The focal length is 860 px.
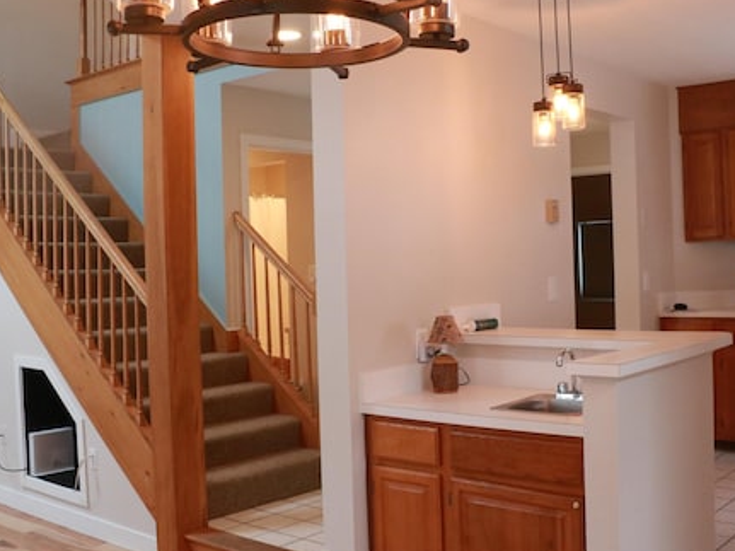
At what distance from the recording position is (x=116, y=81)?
20.4ft

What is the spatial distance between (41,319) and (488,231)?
258 centimetres

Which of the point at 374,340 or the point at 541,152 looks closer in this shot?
the point at 374,340

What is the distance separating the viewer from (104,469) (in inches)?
177

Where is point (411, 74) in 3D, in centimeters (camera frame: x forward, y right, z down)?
(366, 19, -86)

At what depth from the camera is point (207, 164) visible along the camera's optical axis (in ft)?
19.3

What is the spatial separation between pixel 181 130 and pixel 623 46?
258 cm

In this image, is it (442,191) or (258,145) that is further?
(258,145)

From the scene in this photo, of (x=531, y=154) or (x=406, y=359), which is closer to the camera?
(x=406, y=359)

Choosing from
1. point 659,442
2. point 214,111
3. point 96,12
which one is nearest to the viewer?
point 659,442

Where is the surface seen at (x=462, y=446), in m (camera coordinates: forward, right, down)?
(3.10, 0.35, 0.62)

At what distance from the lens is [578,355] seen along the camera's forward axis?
11.4 ft

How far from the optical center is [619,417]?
2760mm

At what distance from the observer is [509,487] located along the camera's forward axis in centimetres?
298

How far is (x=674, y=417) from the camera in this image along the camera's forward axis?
3174 millimetres

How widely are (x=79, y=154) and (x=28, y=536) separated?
122 inches

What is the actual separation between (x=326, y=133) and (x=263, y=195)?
17.9 ft

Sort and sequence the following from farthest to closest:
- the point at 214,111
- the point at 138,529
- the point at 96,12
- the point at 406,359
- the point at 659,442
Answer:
the point at 96,12, the point at 214,111, the point at 138,529, the point at 406,359, the point at 659,442

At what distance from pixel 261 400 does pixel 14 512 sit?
155cm

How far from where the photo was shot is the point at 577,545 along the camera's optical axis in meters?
2.81

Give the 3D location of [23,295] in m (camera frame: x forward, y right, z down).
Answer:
(5.06, -1.99, 0.12)

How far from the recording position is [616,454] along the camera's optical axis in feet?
8.94

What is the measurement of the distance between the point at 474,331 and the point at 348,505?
93 centimetres
